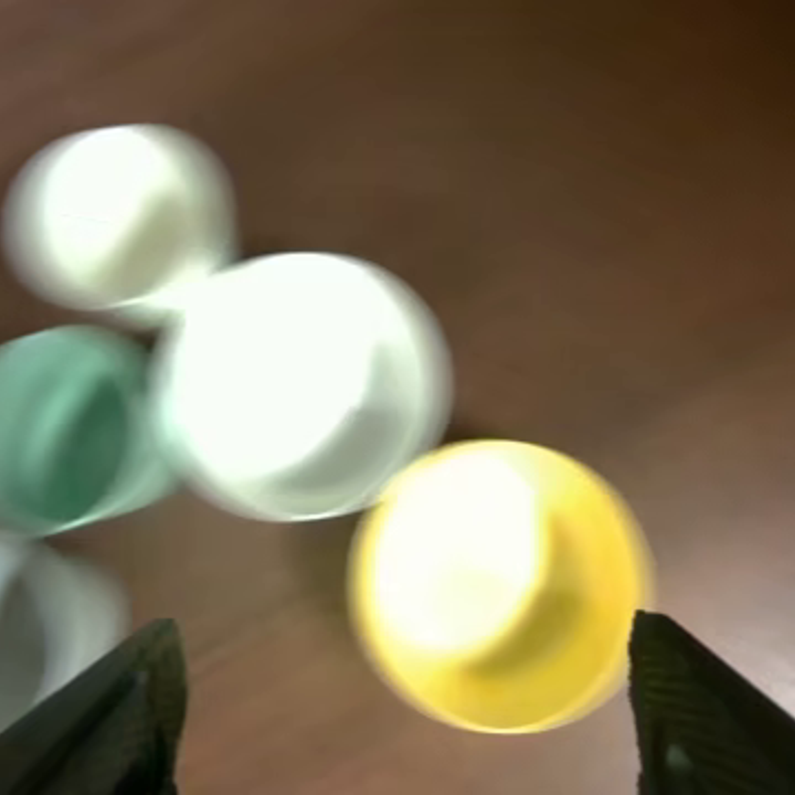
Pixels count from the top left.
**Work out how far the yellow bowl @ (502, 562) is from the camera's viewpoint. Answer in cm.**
34.6 cm.

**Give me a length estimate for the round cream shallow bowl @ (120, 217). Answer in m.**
0.122 m.

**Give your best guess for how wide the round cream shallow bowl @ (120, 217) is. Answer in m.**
0.082 m.

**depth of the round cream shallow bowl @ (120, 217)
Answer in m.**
0.322 m.

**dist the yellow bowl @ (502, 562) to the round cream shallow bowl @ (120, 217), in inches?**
9.4 in.

